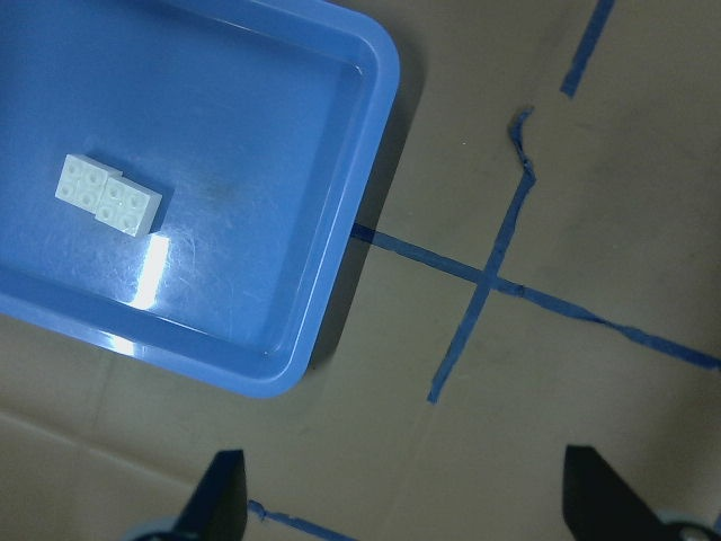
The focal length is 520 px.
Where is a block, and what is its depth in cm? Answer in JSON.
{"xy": [128, 205], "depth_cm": 36.6}
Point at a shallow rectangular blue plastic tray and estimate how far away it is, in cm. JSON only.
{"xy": [243, 107], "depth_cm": 36.7}
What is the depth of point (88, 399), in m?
0.418
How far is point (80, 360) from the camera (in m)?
0.413
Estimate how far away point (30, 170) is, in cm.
38.8
